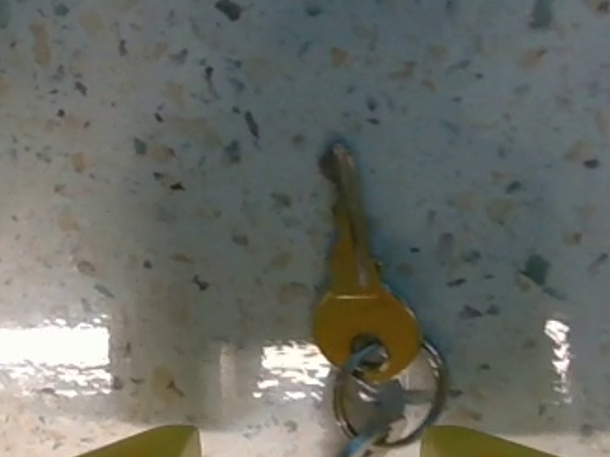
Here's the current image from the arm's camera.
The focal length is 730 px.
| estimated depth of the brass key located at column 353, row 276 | 0.091 metres |
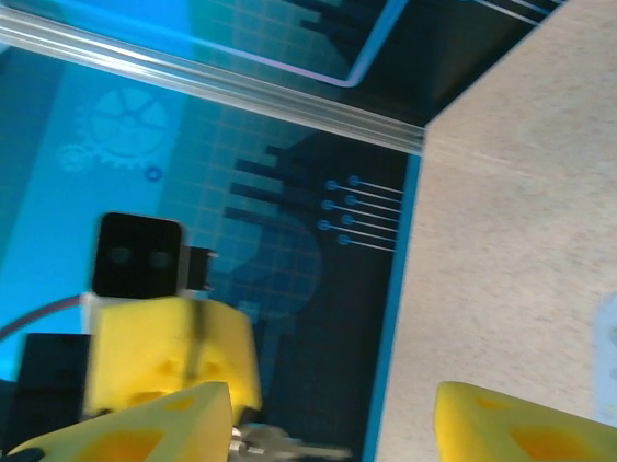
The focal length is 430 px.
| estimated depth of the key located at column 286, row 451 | 0.178 metres |
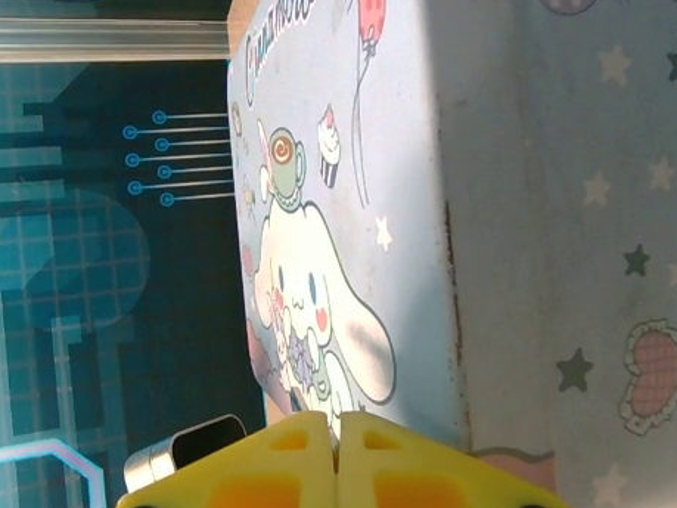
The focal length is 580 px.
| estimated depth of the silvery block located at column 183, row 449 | 0.197 metres |
